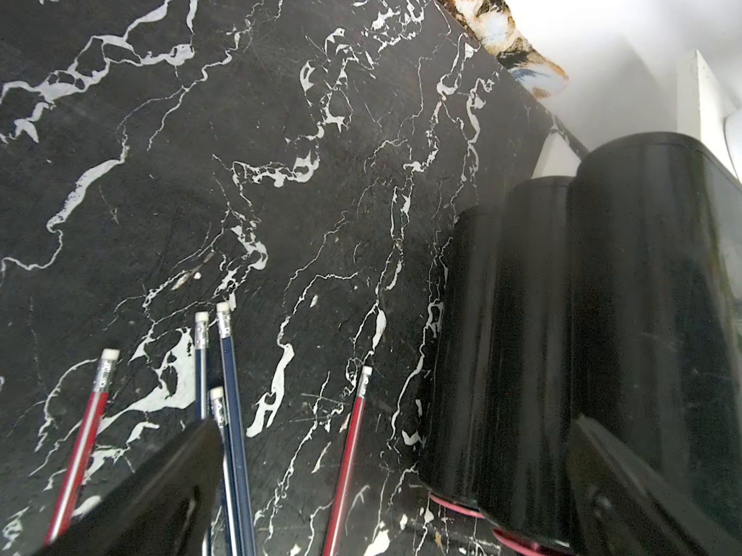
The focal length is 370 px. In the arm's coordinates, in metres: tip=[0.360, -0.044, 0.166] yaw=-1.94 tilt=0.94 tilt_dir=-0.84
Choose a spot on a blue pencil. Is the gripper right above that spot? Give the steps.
Blue pencil: pixel (242, 533)
Going straight down, the gripper lands at: (260, 401)
Gap right in the image ~ -0.003 m
Gap up in the image ~ -0.062 m
Image right, in the arm's axes = (cos(yaw), sin(yaw)) = (cos(-1.94), sin(-1.94)) = (-0.361, -0.933)
Image up, in the arm's axes = (-sin(yaw), cos(yaw)) = (0.933, -0.361)
Move = gap right * image right + gap up * image up = -0.003 * (-0.361, -0.933) + (-0.062) * (0.933, -0.361) = (-0.057, 0.025) m
Target = tip + move = (0.360, -0.044) + (-0.057, 0.025) = (0.303, -0.019) m
Length of the move = sqrt((-0.057)**2 + 0.025**2) = 0.062 m
Lined up (within 0.02 m)? 0.062 >= 0.02, so no
